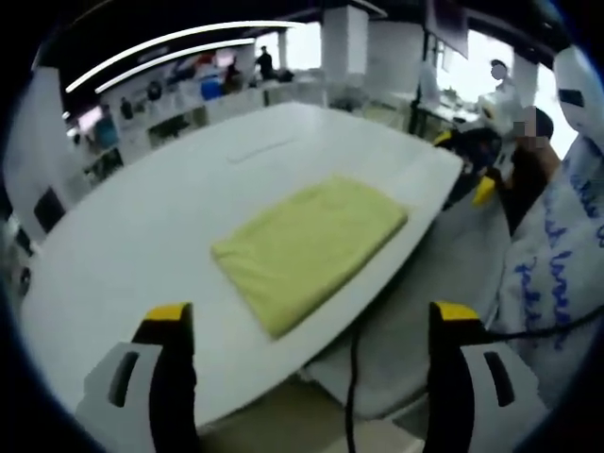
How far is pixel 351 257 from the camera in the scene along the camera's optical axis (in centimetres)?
34.7

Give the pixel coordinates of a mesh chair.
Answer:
(444, 274)

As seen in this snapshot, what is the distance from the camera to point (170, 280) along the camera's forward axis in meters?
0.303

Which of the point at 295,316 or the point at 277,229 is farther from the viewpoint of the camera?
the point at 277,229

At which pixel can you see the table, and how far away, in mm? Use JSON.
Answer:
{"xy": [189, 189], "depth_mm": 513}

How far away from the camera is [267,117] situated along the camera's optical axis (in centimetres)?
98.9

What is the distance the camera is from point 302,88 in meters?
2.434

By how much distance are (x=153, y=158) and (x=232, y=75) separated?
4.462 m

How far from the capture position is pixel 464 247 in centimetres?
34.6

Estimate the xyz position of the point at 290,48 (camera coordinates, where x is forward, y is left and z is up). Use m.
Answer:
(4.026, 0.535, 4.778)

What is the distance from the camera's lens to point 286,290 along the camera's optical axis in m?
0.301

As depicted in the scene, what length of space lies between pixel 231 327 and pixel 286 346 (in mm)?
88

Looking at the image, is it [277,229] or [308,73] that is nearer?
[277,229]

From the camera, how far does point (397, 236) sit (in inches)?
14.90

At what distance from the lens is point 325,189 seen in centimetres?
48.9

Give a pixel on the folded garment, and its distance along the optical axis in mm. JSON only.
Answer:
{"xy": [310, 247], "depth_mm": 363}

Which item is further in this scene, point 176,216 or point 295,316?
point 176,216

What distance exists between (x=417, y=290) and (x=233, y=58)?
571.6cm

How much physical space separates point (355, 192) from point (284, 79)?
3094mm

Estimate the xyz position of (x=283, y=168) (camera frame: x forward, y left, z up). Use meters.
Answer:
(0.572, 0.076, 0.154)
